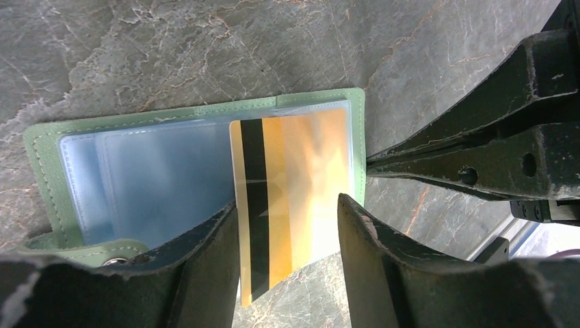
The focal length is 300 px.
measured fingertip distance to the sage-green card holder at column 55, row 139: 100 mm.
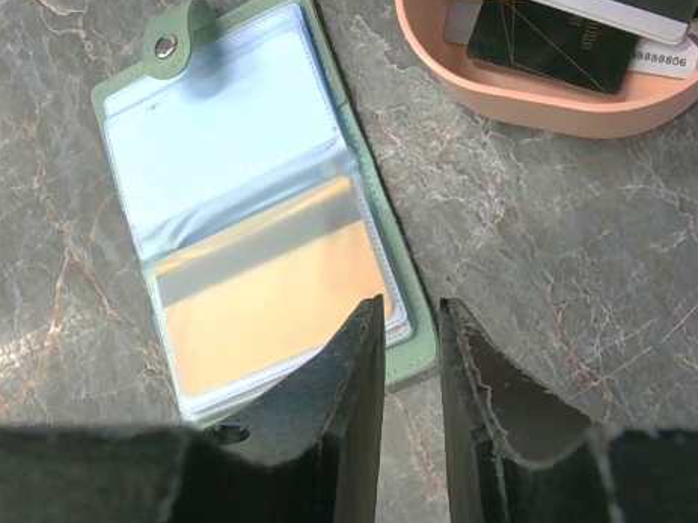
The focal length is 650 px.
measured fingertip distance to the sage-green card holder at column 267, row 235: 105 mm.
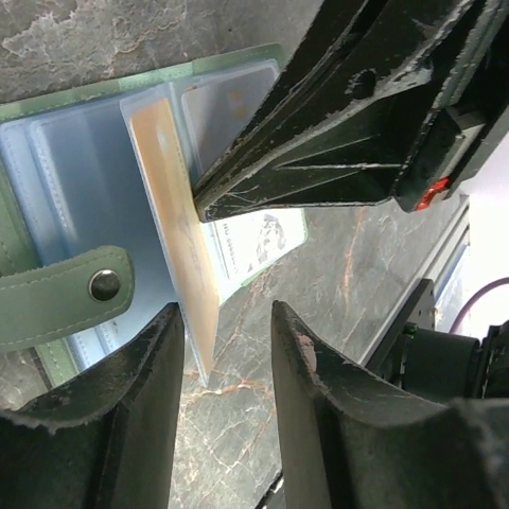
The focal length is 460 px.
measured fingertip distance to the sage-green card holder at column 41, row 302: 56 mm.
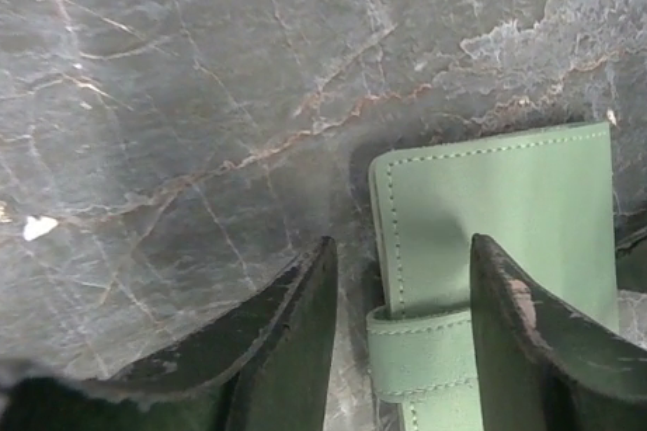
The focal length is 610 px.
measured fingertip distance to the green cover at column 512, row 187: 36 mm.
